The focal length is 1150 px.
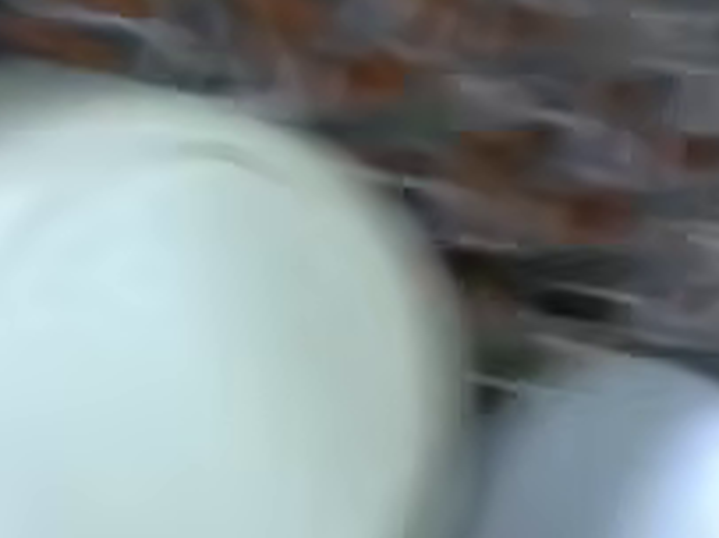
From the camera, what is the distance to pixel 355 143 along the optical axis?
0.867 feet

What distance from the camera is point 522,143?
11.10 inches

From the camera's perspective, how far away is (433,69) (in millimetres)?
274

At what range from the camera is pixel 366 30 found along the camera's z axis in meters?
0.268

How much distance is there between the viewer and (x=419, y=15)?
27.4 cm
